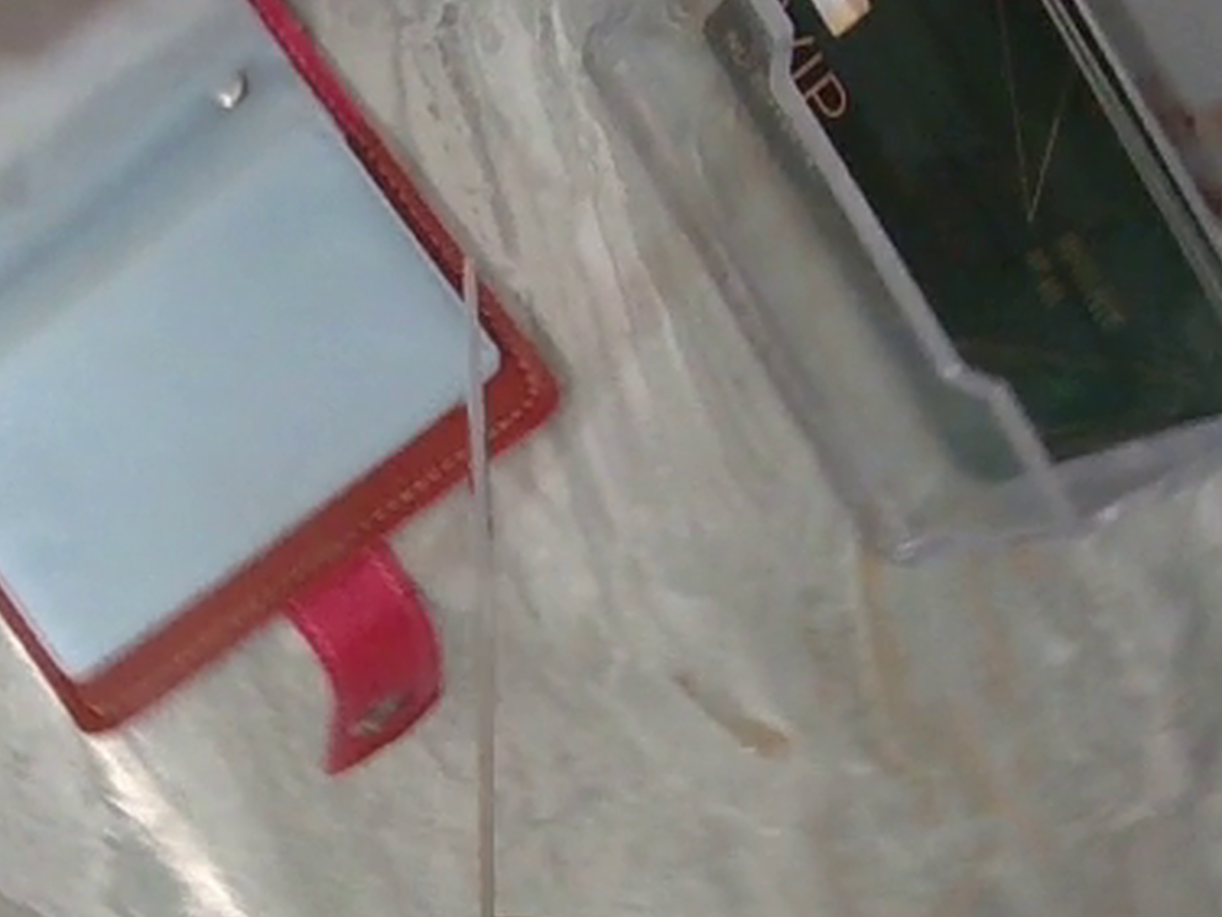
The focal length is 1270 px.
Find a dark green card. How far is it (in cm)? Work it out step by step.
Pixel: (957, 76)
Opposite edges: (886, 228), (1121, 89)
Size in pixels = sqrt((1121 - 886)^2 + (228 - 89)^2) = 273 px
Actual size ≈ 3.8 cm
Distance = focal length * actual size / size in pixels = 1270 * 3.8 / 273 = 17.7 cm
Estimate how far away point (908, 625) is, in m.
0.22
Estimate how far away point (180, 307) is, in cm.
21.7
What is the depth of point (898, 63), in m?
0.18
